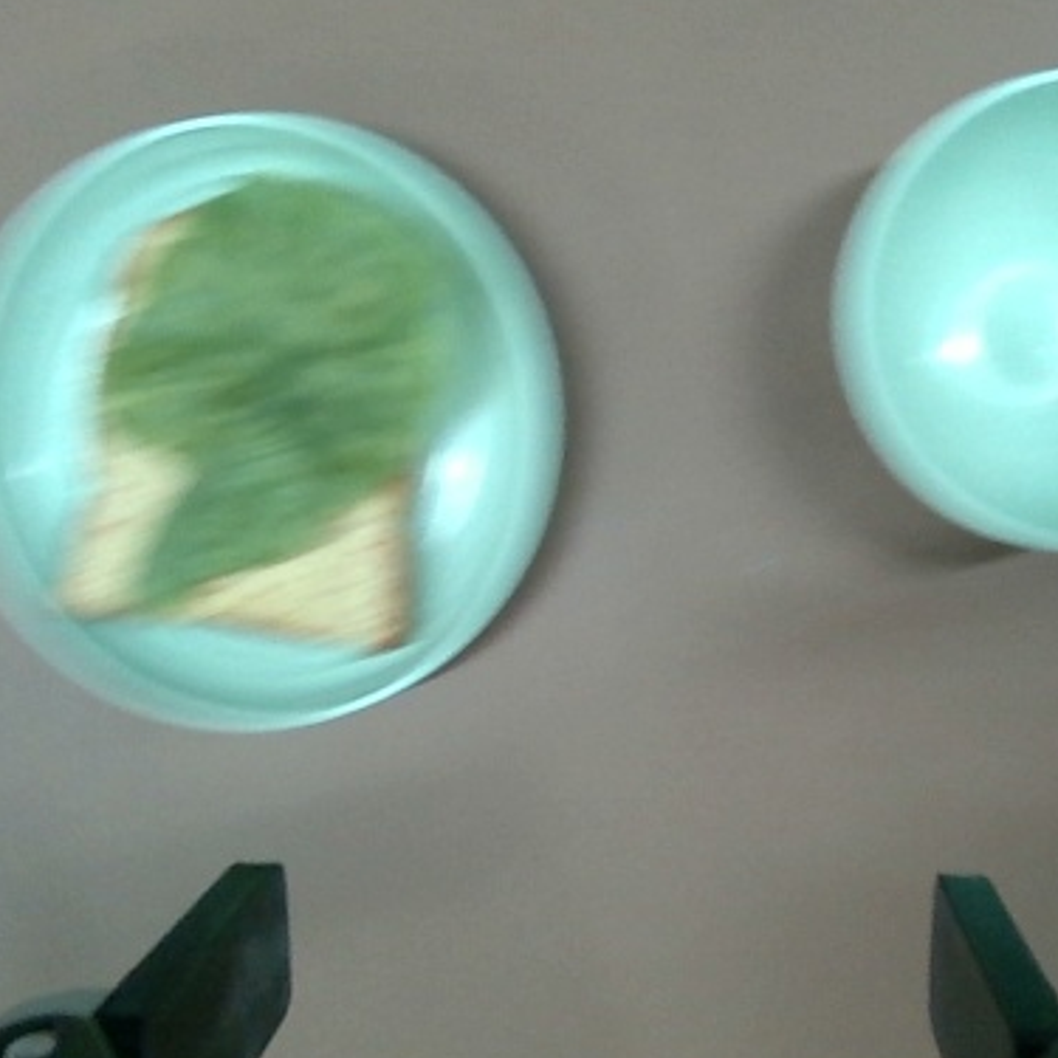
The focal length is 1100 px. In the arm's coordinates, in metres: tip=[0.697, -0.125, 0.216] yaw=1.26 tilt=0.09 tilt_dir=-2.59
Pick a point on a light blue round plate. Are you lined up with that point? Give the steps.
Light blue round plate: at (35, 311)
Going straight down, the gripper lands at: (692, 684)
Gap right in the picture ≈ -0.217 m
Gap up in the picture ≈ 0.130 m
Picture right, in the arm's axes = (cos(yaw), sin(yaw)) = (cos(1.26), sin(1.26)) = (0.306, 0.952)
Picture up, in the arm's axes = (-sin(yaw), cos(yaw)) = (-0.952, 0.306)
Move = gap right · picture right + gap up · picture up = -0.217 · (0.306, 0.952) + 0.130 · (-0.952, 0.306) = (-0.190, -0.167) m
New position = tip + move = (0.697, -0.125) + (-0.190, -0.167) = (0.507, -0.292) m
Distance to move = √((-0.190)² + (-0.167)²) = 0.253 m
Lined up (within 0.02 m)? 0.253 ≥ 0.02, so no
